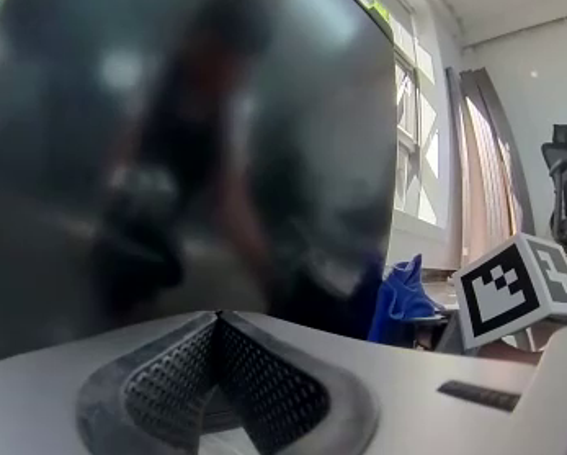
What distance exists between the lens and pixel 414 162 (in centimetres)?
211.9

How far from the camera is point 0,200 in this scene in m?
0.076

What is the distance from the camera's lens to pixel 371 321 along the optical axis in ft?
0.995

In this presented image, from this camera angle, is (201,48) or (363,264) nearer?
(201,48)

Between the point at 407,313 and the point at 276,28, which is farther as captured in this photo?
the point at 407,313

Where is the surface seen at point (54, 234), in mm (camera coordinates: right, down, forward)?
(-121, 8, 98)

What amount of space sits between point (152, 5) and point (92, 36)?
0.158 feet

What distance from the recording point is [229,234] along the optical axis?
0.166 m

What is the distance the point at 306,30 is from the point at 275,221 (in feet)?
0.584

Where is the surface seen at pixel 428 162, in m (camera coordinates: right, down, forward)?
(1.276, -0.515, 2.049)

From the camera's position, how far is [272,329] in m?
0.097

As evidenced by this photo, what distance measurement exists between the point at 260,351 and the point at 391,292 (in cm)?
24.7

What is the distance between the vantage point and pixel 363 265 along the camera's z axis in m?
0.274

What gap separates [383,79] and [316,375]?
0.327 metres

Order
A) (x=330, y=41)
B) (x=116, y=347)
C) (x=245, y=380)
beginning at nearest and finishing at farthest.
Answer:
(x=116, y=347) < (x=245, y=380) < (x=330, y=41)

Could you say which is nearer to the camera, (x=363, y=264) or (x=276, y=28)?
(x=276, y=28)

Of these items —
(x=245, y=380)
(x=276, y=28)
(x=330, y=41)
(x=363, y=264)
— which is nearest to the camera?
(x=245, y=380)

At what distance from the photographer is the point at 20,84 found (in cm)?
7.2

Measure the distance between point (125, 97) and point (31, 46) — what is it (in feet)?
0.229

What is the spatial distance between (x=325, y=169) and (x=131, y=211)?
163 millimetres

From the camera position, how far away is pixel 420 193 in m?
2.075

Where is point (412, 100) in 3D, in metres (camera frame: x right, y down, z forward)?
(1.266, -1.129, 2.119)

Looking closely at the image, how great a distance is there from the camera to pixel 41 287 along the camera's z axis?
0.096 m
